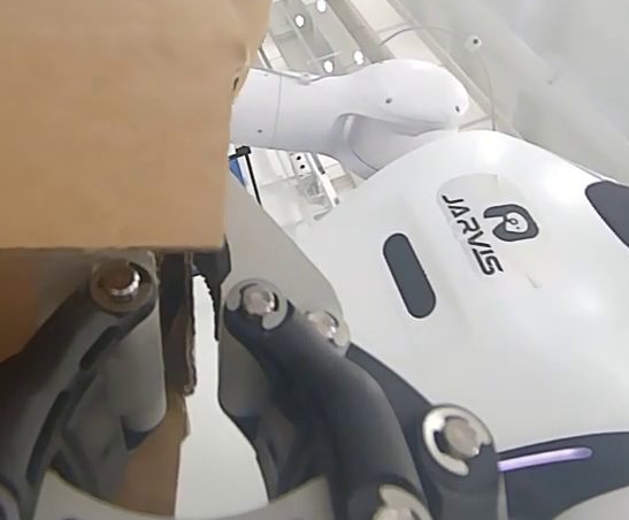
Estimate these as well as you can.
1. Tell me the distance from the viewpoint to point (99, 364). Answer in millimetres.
Around 84 millimetres.
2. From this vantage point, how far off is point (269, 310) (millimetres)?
Around 91 millimetres.
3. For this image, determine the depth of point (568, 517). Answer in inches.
Around 16.1 inches.
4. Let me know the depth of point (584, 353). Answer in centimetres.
Around 39.3 centimetres.
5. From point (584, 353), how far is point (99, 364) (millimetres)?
Around 369 millimetres.
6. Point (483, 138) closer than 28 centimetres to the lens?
No.
